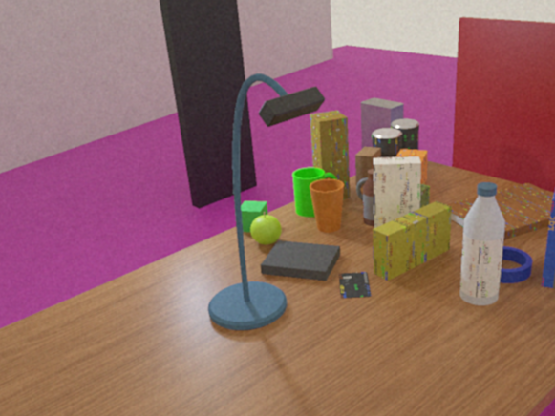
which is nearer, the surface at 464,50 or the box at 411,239 The box at 411,239
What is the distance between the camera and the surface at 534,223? ~1.23 meters
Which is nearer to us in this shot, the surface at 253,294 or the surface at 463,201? The surface at 253,294
